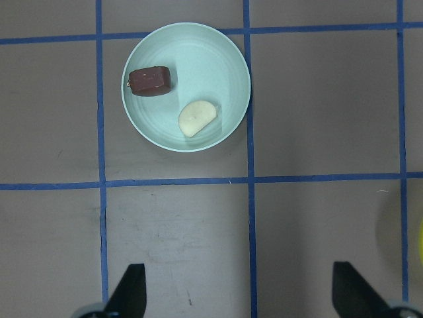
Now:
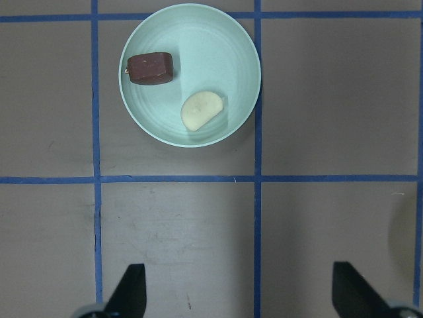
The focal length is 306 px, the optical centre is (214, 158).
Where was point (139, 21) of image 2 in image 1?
[139, 39]
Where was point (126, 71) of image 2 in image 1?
[128, 84]
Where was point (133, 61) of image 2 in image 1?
[134, 75]
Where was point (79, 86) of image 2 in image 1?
[89, 97]
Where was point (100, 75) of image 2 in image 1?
[107, 87]
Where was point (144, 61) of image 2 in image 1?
[143, 74]
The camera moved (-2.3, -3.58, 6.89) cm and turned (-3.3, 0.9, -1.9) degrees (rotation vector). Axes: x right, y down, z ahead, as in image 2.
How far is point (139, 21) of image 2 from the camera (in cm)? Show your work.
In image 1: (139, 39)
Lens distortion: small
Corrected for the turn = (139, 39) rotated by (3.3, -0.9, 1.9) degrees = (136, 15)
Disparity in y = 15 − 21 = -6 px, too small to triangulate
Estimated depth ≈ 41.9 cm
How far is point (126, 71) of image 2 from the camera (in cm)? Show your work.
In image 1: (128, 84)
Lens distortion: small
Corrected for the turn = (128, 84) rotated by (3.3, -0.9, 1.9) degrees = (124, 62)
Disparity in y = 62 − 71 = -9 px, too small to triangulate
Estimated depth ≈ 39.4 cm
